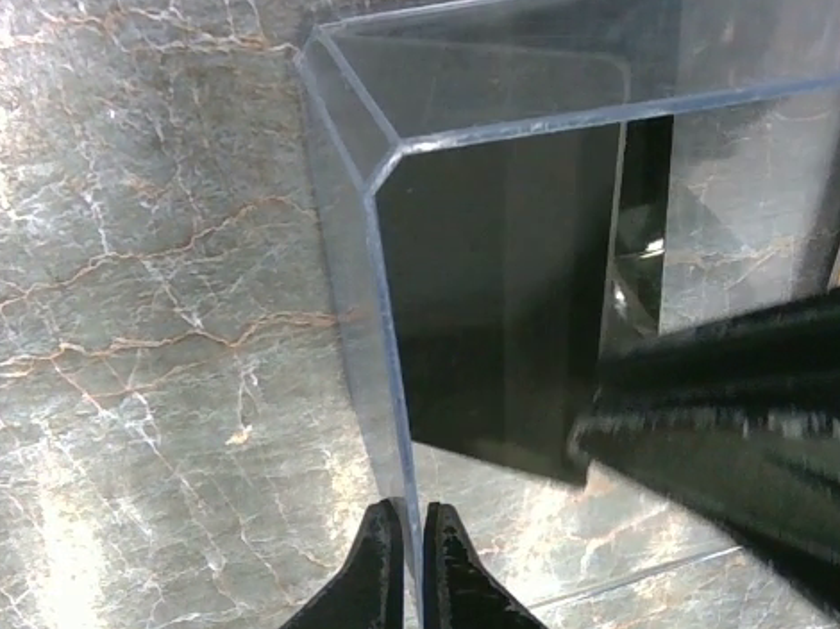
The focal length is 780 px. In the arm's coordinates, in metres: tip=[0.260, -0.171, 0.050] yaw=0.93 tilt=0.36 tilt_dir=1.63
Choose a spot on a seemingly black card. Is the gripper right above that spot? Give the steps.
Seemingly black card: at (499, 299)
Spot straight below the gripper: (373, 410)
Gap right in the picture ≈ 0.026 m
Gap up in the picture ≈ 0.031 m
Picture right, in the arm's axes = (cos(yaw), sin(yaw)) = (cos(0.93), sin(0.93)) = (0.598, 0.802)
Picture up, in the arm's axes = (-sin(yaw), cos(yaw)) = (-0.802, 0.598)
Move = gap right · picture right + gap up · picture up = 0.026 · (0.598, 0.802) + 0.031 · (-0.802, 0.598) = (-0.009, 0.039) m
Goal = tip + move = (0.260, -0.171) + (-0.009, 0.039) = (0.251, -0.132) m
Length of the move = √((-0.009)² + 0.039²) = 0.040 m
Lined up (within 0.02 m)? 0.040 ≥ 0.02, so no
